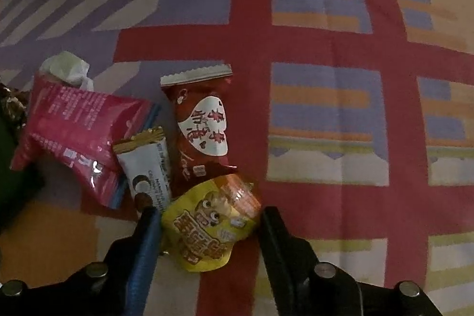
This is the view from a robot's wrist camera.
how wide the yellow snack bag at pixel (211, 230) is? Looks like 43 mm.
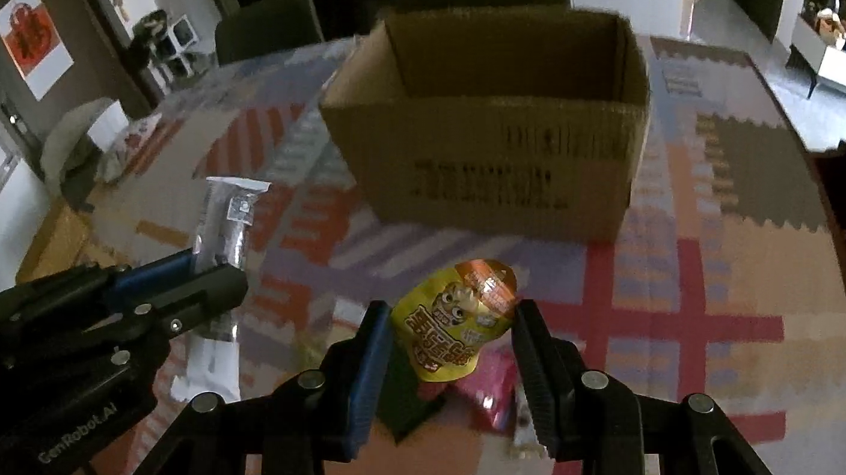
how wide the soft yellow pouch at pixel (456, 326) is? Looks like 41 mm.
